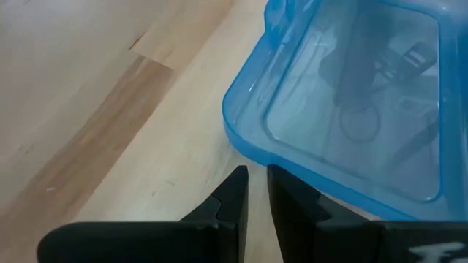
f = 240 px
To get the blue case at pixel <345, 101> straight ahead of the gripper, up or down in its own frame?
Up
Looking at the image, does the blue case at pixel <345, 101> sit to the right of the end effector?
Yes
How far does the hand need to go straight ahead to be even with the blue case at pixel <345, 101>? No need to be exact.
6cm
